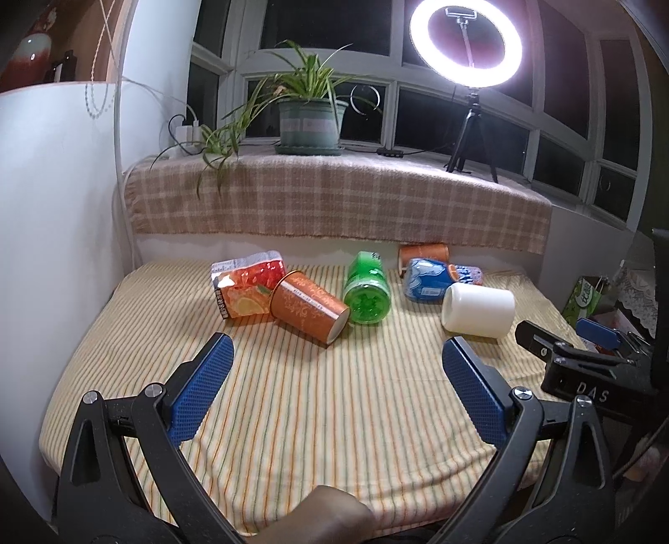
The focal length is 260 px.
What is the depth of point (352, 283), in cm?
33.3
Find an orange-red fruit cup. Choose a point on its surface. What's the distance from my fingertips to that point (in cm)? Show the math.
Where the fingertips would meet: pixel (334, 332), depth ~ 13.1 cm
Orange-red fruit cup: pixel (303, 304), depth ~ 29.4 cm
Ahead = object depth - fingertip depth = 29.4 - 13.1 = 16.3 cm
Right of the fingertips ~ -3.6 cm
Down from the fingertips ~ 1.0 cm
Straight-line distance = sqrt(ahead**2 + right**2 + down**2) = sqrt(16.3**2 + (-3.6)**2 + 1.0**2) = 16.7 cm
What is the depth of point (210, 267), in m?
0.45
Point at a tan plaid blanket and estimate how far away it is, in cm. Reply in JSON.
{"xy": [351, 195], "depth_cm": 41.7}
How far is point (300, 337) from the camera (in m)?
0.32
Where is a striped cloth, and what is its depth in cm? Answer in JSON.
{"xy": [366, 416], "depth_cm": 22.4}
